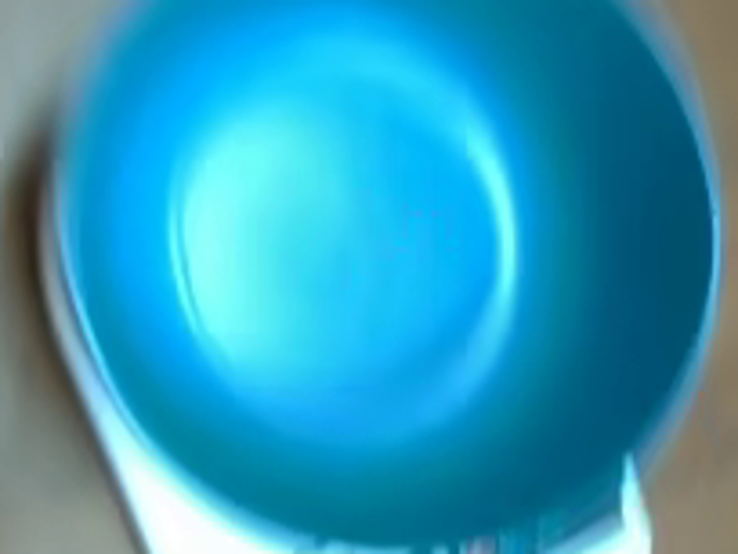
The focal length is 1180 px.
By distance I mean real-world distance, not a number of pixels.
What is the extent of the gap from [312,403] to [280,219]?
0.05 m

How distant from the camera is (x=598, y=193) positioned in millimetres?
340

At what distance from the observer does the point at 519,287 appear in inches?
14.01

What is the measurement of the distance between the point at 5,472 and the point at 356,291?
11.2 centimetres

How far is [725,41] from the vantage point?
44.6cm

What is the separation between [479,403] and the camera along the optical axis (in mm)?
346

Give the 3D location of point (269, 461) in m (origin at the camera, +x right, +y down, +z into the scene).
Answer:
(-0.026, 0.049, 0.314)

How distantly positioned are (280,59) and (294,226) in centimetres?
4.6

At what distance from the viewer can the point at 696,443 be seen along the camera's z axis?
42.4 cm

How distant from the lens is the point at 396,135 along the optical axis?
34.9 cm

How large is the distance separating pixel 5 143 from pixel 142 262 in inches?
2.95

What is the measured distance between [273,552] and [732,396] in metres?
0.19

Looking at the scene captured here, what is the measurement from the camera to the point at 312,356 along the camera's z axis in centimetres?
33.7

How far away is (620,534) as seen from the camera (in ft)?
1.28

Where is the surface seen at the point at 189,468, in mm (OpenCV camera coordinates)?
(-40, 44, 273)

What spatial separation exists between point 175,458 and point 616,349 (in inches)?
5.14

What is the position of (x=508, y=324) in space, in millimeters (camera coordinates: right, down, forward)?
(43, 15, 354)

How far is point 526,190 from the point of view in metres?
0.35
